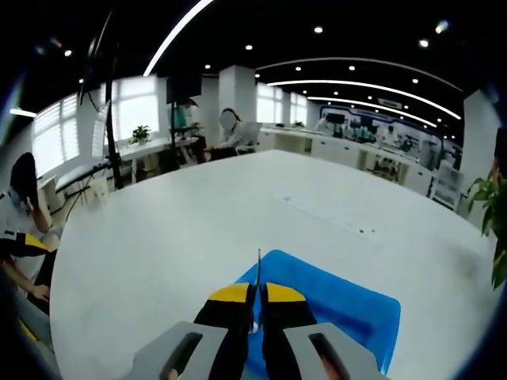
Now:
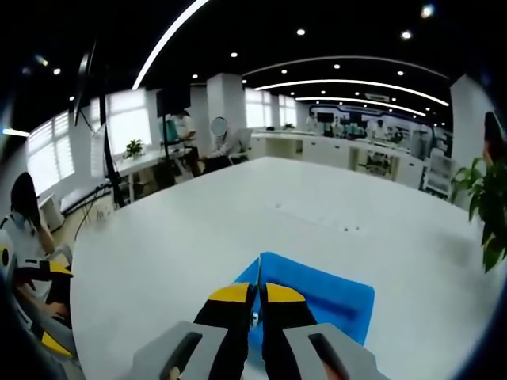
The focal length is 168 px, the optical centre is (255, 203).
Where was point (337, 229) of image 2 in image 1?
[350, 229]
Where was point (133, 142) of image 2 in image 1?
[140, 128]
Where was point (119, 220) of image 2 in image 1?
[114, 202]
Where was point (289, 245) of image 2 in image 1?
[299, 244]
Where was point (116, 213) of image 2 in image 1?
[112, 194]
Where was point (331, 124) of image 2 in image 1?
[341, 126]
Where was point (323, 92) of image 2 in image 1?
[336, 93]
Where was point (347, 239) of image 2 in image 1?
[359, 242]
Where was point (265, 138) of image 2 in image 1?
[275, 133]
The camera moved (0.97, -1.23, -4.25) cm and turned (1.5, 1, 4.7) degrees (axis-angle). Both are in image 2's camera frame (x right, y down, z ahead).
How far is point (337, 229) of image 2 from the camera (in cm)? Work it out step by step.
Same point in image 1: (350, 229)
Lens distortion: too large to triangulate
Depth by eye ≈ 35.1 cm
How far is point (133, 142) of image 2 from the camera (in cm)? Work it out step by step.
Same point in image 1: (140, 128)
Lens distortion: too large to triangulate
Depth by eye ≈ 226.6 cm
